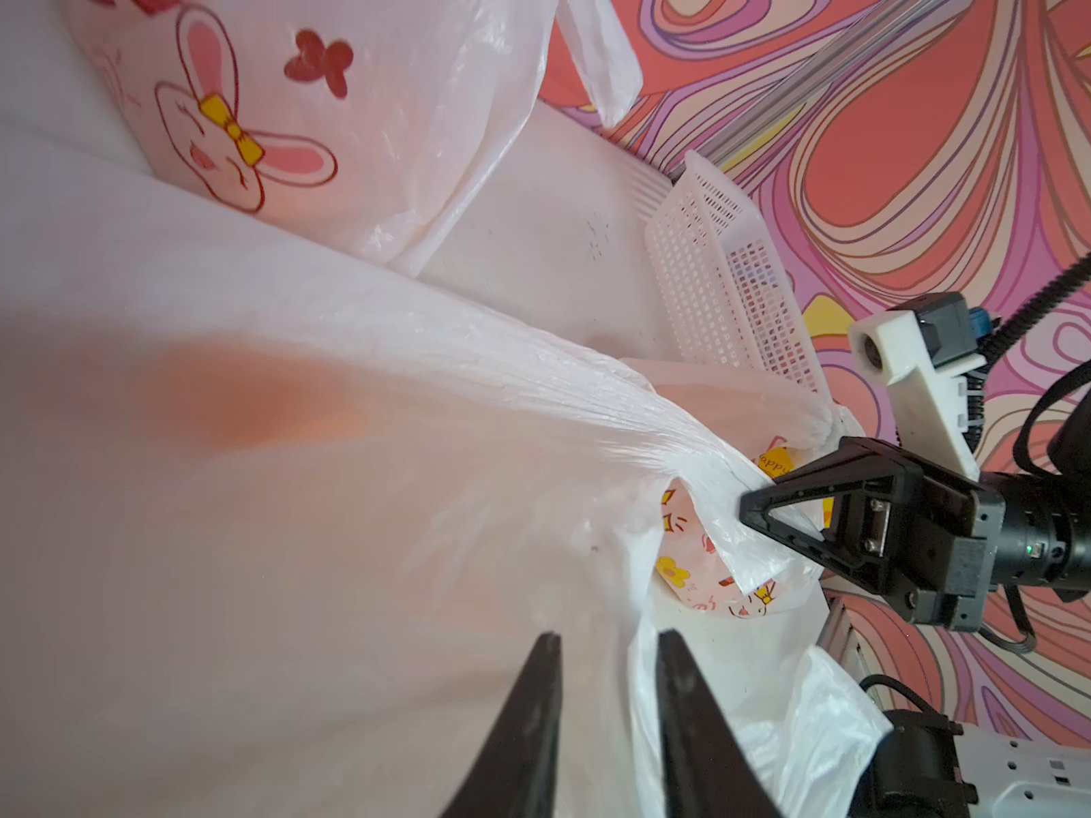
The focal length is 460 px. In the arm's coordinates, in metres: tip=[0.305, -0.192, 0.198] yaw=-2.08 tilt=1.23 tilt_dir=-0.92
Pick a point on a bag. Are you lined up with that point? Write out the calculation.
Bag: pixel (339, 117)
Where the gripper would land if it went straight down: (292, 693)
Offset right in the picture ~ -0.081 m (as if seen from straight overhead; perspective puts the point's pixel right of the landing spot)
Offset up in the picture ~ 0.200 m
Picture right, in the arm's axes = (cos(yaw), sin(yaw)) = (cos(-2.08), sin(-2.08)) = (-0.487, -0.873)
Picture up, in the arm's axes = (-sin(yaw), cos(yaw)) = (0.873, -0.487)
Move = offset right * picture right + offset up * picture up = -0.081 * (-0.487, -0.873) + 0.200 * (0.873, -0.487) = (0.214, -0.027) m
Goal = tip + move = (0.305, -0.192) + (0.214, -0.027) = (0.519, -0.219) m
Length of the move = sqrt(0.214**2 + (-0.027)**2) = 0.216 m
Lined up (within 0.02 m)? 0.216 >= 0.02, so no
